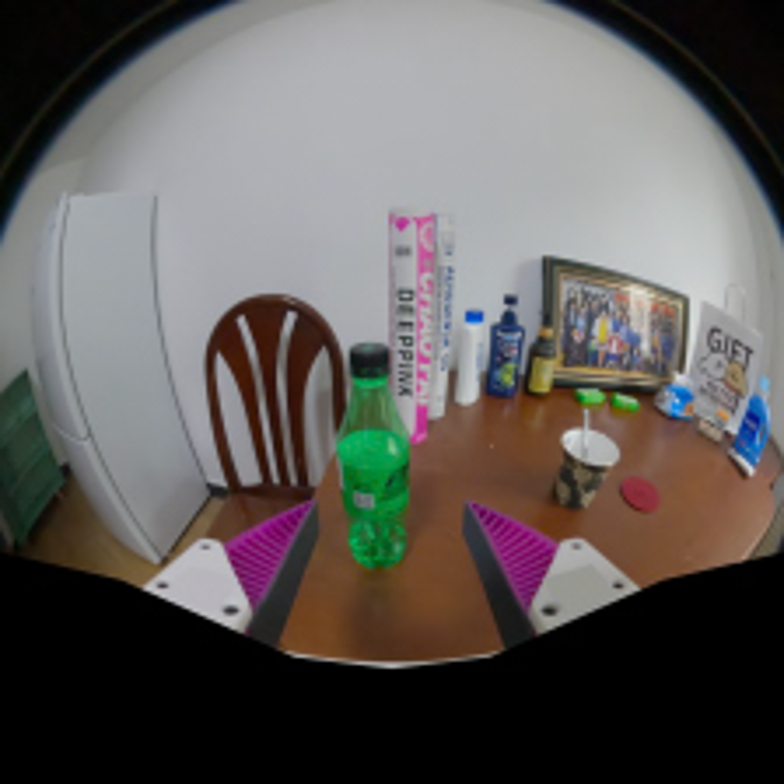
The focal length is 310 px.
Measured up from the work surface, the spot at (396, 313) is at 0.231 m.
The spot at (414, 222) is 0.370 m above the work surface.
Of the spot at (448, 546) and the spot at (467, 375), the spot at (448, 546) is lower.
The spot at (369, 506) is 0.118 m above the work surface.
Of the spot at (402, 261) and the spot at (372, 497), the spot at (402, 261) is higher.
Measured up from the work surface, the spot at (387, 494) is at 0.132 m.
